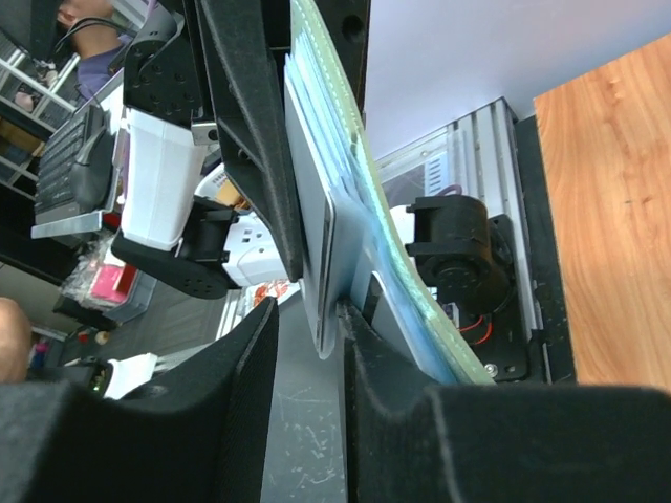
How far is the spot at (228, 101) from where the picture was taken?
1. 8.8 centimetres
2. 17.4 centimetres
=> 2
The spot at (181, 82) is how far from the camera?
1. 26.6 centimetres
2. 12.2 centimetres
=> 1
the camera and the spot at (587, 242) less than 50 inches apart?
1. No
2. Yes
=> 2
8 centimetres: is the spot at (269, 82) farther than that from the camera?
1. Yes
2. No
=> 1
